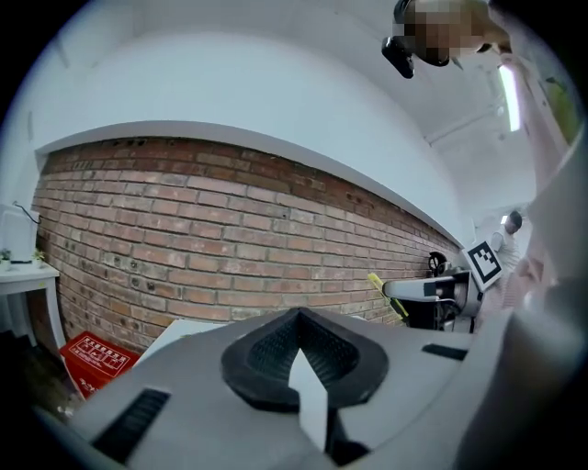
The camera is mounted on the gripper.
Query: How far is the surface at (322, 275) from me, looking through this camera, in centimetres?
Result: Approx. 59.3 cm.
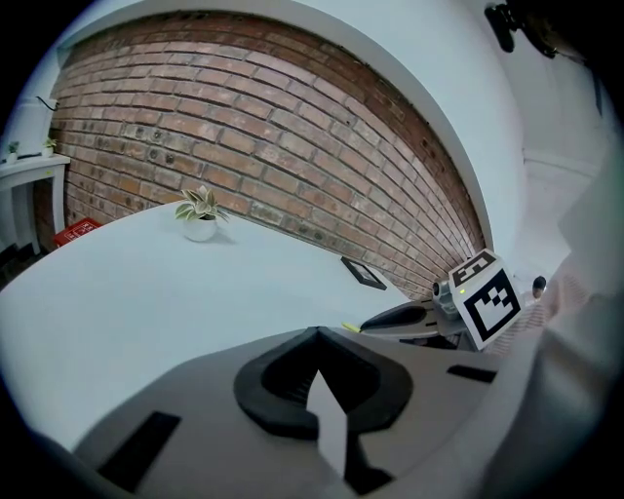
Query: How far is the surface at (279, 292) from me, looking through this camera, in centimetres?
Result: Approx. 21.4 cm.
